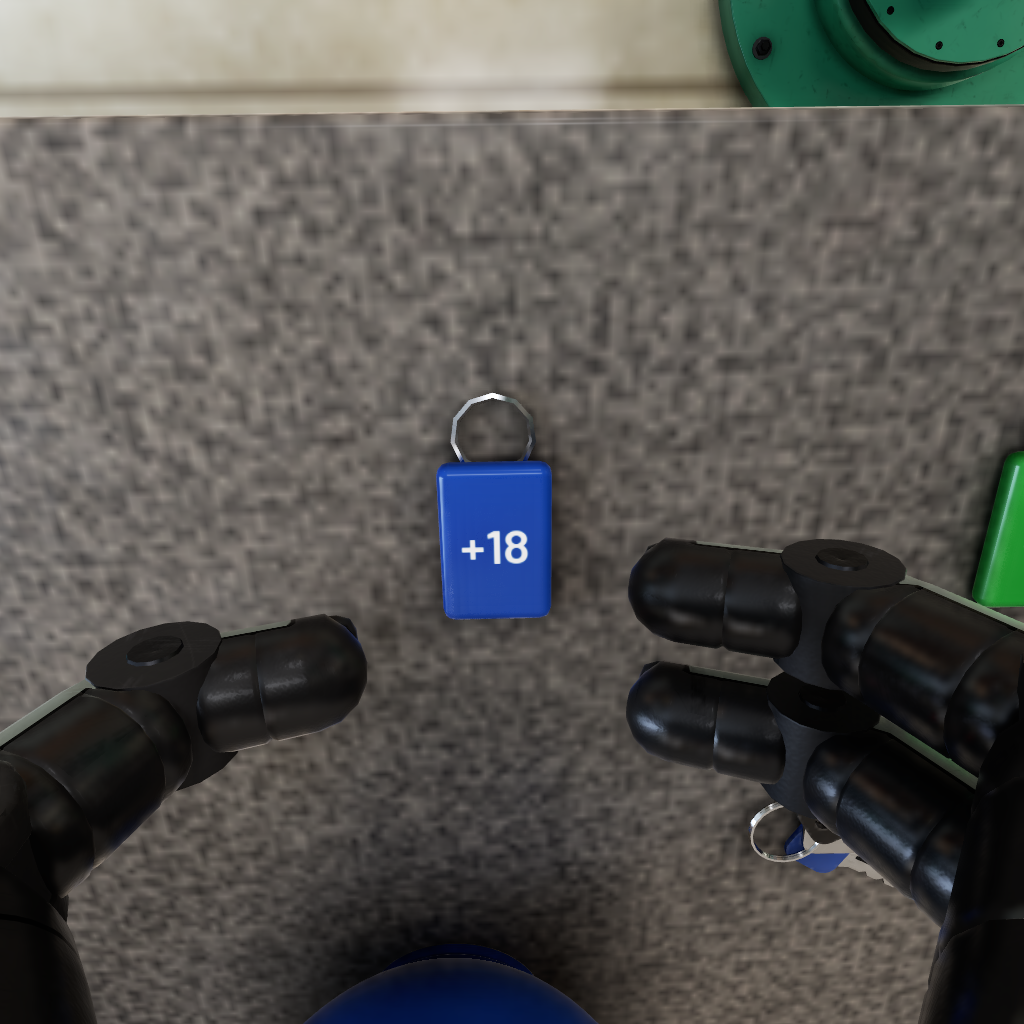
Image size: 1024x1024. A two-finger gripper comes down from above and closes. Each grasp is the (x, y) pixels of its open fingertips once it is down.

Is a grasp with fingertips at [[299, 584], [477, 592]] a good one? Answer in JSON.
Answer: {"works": false, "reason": "finger_hits_object"}

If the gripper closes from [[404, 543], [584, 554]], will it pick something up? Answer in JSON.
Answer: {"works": true}

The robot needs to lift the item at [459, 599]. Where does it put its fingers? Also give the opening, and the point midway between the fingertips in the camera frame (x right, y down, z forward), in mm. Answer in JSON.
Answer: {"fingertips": [[402, 537], [586, 535]], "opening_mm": 53, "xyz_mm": [-5, 7, 196]}

